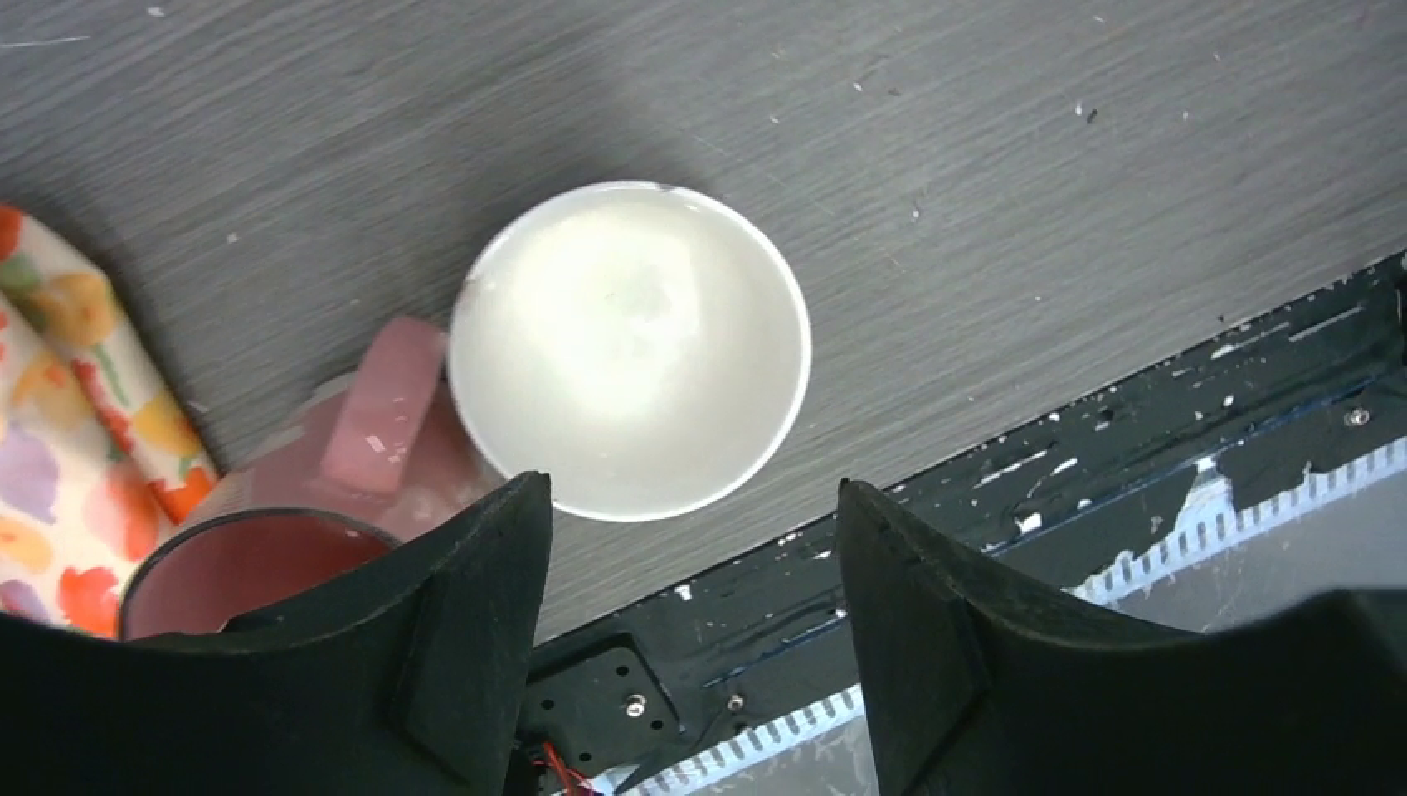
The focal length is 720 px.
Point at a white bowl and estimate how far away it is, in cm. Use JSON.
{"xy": [632, 327], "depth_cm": 28.6}
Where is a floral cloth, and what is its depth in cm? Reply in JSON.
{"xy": [105, 463], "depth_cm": 24.7}
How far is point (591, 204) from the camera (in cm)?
21.4
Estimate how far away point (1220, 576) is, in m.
0.394
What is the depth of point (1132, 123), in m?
0.294
